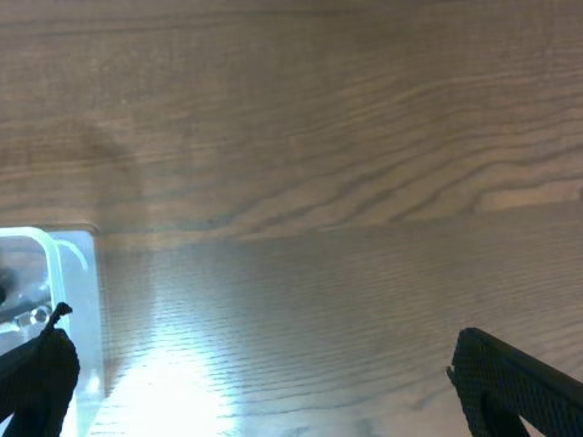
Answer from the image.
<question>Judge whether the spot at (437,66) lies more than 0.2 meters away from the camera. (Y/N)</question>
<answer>Y</answer>
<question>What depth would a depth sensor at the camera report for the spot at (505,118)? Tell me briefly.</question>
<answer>Maybe 0.373 meters.</answer>
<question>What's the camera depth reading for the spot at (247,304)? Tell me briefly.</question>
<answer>Roughly 0.355 meters.</answer>
